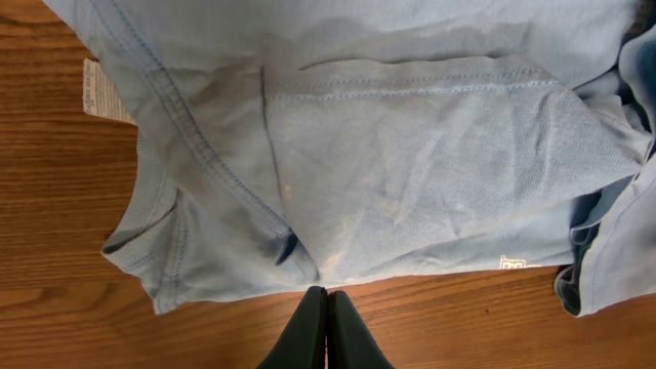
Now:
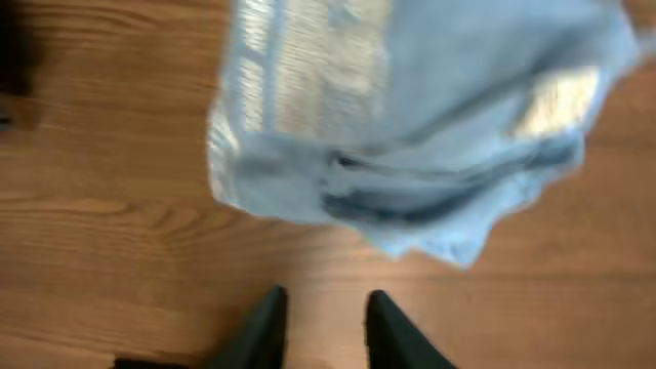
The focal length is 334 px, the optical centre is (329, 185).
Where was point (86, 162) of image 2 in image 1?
out of view
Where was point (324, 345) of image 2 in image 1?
out of view
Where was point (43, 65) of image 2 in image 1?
out of view
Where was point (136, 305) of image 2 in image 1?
out of view
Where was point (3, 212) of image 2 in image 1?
out of view
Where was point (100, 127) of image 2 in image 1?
out of view
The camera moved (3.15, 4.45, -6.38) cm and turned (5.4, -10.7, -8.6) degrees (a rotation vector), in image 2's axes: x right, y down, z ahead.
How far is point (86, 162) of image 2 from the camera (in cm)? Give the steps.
In image 1: out of view, so can't triangulate
Depth by eye ≈ 28.4 cm
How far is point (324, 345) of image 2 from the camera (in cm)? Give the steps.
In image 1: out of view, so can't triangulate
Depth by eye ≈ 33.5 cm
